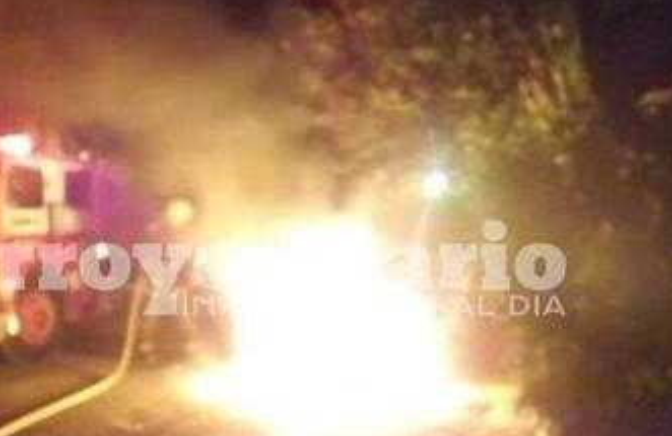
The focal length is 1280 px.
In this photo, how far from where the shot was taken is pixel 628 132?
479 centimetres

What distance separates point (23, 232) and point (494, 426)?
527 centimetres

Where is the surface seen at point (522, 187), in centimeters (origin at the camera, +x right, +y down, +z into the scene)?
(97, -16, 683)

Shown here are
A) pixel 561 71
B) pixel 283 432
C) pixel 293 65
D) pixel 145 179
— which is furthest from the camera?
pixel 145 179

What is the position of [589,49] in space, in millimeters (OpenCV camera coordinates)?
(830, -552, 4318)

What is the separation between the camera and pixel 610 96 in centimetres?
438

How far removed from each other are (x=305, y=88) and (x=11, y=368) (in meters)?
3.81

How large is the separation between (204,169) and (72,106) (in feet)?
8.01

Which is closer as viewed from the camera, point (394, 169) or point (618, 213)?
point (618, 213)

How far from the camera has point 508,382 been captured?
32.8 feet

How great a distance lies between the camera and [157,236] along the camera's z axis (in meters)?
13.3

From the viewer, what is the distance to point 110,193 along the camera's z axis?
14011 millimetres

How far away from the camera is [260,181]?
2088 centimetres

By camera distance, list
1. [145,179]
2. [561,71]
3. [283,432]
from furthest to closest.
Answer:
[145,179] > [283,432] > [561,71]

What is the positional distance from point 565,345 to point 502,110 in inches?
50.3

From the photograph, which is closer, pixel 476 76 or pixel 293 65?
pixel 476 76

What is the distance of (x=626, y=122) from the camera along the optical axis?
15.0ft

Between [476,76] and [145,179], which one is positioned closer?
[476,76]

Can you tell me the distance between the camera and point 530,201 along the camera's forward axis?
6842 mm

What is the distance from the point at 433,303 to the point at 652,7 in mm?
6542

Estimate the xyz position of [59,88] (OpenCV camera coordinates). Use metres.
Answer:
(-4.10, -1.93, 18.91)

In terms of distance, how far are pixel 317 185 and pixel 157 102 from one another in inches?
112

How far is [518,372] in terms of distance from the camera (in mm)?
7760
